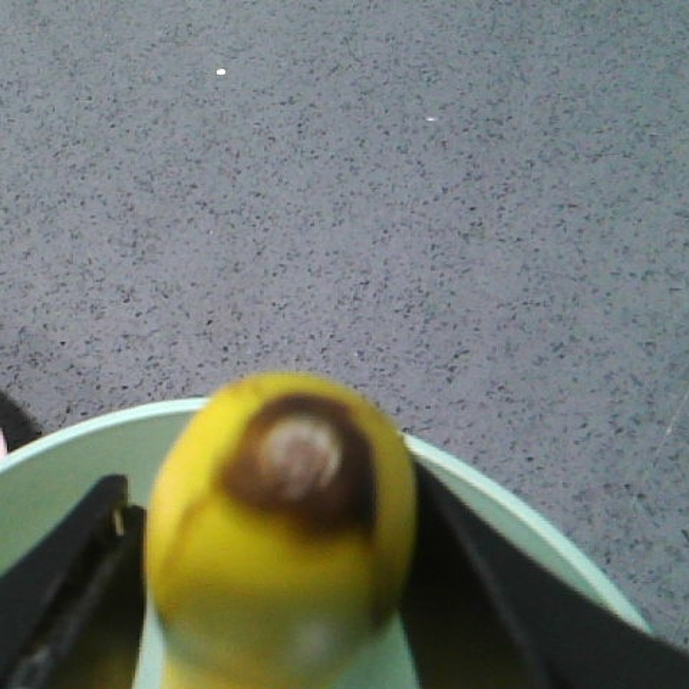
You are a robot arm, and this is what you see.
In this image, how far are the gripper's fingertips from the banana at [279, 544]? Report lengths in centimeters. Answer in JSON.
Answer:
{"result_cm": 3.2}
